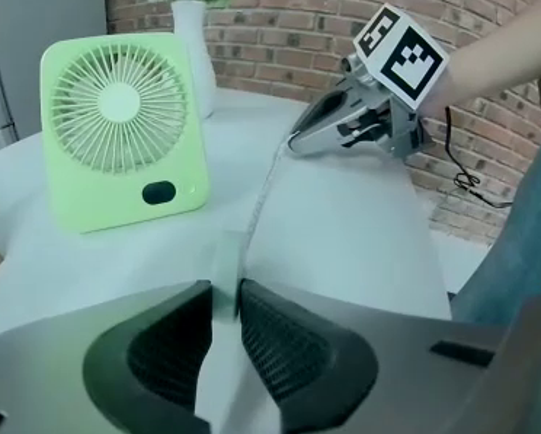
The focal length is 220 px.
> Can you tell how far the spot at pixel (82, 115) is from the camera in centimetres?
12cm
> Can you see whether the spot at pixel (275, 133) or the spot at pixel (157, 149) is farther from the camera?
the spot at pixel (275, 133)
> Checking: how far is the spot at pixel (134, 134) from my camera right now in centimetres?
14cm
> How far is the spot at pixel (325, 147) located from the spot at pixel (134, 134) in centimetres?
21cm
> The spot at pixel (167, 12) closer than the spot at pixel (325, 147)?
no
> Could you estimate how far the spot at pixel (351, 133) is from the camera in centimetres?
23cm
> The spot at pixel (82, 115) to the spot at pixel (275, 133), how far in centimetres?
29cm
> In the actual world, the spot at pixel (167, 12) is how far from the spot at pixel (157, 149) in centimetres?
83cm
